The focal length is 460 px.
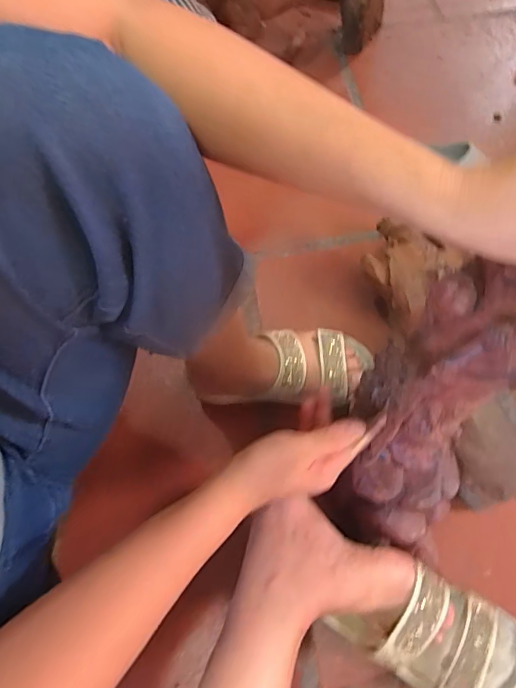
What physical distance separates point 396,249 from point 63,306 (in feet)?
1.469

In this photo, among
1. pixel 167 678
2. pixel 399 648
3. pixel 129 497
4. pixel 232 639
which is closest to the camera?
pixel 232 639

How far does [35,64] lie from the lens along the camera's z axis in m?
0.176

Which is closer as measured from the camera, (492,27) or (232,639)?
(232,639)

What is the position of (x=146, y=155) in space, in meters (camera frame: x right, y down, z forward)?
(-0.047, -0.088, 0.205)

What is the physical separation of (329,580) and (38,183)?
1.268ft

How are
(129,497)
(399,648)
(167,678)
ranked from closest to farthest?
(399,648), (167,678), (129,497)

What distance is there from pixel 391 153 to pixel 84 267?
16.1cm

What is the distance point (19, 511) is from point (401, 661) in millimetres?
353

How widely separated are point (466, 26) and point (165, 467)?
1.016 metres

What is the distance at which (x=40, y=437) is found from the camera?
0.370 metres

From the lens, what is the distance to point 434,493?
1.471 feet

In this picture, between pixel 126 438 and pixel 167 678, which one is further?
pixel 126 438

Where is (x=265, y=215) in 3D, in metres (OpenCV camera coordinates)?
(0.024, -0.230, 0.762)

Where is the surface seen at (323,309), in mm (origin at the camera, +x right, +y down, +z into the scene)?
(101, -59, 643)

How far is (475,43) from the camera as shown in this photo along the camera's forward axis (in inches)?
31.58

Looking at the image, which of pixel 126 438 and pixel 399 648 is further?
pixel 126 438

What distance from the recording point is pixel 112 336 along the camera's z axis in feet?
0.943

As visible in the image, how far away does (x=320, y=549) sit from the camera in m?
0.442

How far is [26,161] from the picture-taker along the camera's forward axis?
181 mm

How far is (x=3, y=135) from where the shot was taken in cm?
17.5

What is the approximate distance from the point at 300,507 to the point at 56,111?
39.2 cm

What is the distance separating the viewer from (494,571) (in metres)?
0.504
